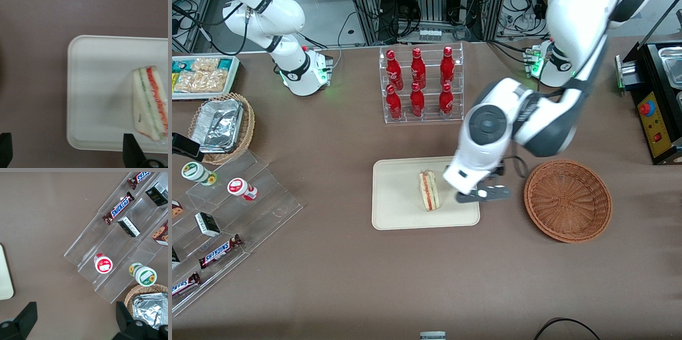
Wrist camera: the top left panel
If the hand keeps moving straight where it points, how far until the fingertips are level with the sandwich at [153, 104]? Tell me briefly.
17.6 cm along the approach axis.
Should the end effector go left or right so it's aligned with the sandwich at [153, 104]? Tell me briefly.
Going by the photo, right.
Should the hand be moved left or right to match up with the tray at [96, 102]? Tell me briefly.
Right, I think.
